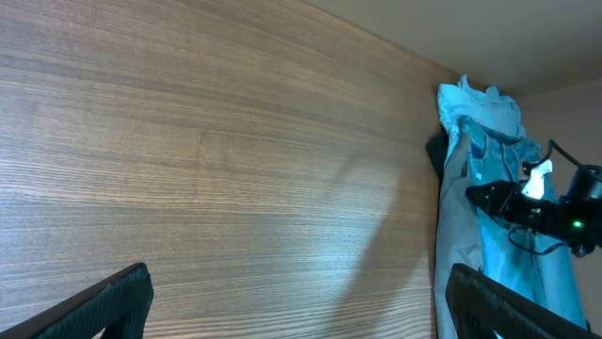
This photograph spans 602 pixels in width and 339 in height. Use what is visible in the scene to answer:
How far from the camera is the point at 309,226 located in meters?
0.441

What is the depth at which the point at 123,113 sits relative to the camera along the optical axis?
0.345 meters

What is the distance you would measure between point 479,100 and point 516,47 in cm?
14.0

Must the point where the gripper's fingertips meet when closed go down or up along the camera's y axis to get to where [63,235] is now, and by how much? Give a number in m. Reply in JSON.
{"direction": "down", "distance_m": 0.029}

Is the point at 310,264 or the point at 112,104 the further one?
the point at 310,264

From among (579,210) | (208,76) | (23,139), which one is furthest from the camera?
(579,210)

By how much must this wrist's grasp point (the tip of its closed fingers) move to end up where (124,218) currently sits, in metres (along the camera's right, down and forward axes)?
(-0.187, 0.017, 0.226)

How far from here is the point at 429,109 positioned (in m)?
0.682

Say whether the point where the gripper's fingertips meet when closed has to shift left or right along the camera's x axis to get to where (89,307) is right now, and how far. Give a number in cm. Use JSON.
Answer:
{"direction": "left", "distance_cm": 4.7}

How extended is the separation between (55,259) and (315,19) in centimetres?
51.5

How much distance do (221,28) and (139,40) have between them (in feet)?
0.380

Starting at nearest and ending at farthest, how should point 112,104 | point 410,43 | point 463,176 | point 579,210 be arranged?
point 112,104 → point 579,210 → point 463,176 → point 410,43

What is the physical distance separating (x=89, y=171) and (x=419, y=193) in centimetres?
52.8

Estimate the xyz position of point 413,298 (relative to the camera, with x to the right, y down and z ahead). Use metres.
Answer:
(0.190, 0.218, 0.517)

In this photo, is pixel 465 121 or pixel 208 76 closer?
pixel 208 76

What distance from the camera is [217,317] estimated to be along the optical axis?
0.346 m

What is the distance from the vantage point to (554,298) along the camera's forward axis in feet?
2.141

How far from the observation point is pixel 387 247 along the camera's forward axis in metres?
0.513

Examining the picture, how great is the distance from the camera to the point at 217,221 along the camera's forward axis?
0.372 m

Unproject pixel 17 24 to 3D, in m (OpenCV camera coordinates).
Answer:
(-0.292, -0.149, 0.311)

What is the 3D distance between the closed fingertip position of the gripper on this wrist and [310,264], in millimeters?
347

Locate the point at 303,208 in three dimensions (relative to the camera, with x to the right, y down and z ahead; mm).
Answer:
(2, 55, 443)

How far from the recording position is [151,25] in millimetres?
385

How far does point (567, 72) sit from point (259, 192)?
2.881 ft

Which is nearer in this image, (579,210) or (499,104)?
(579,210)

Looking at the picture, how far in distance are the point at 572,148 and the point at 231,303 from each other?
940 mm

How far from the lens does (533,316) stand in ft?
0.205
